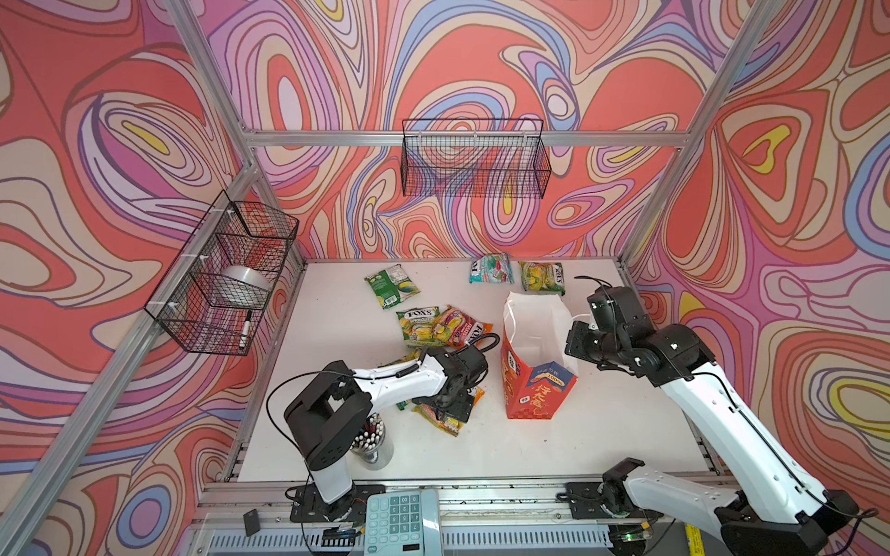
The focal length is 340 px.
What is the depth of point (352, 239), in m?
1.214
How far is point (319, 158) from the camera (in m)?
0.981
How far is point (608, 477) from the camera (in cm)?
67.8
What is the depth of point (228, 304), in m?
0.758
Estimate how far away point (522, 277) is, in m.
1.164
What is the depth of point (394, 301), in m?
1.098
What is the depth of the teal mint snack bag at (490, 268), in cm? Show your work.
Endpoints: (469, 268), (512, 268)
Real span ~ 15.4 cm
Span in the image = 512 - 469 = 43 px
Distance from the camera = focal length * real span / span in the image = 340 * 15.4 / 43 = 121.8 cm
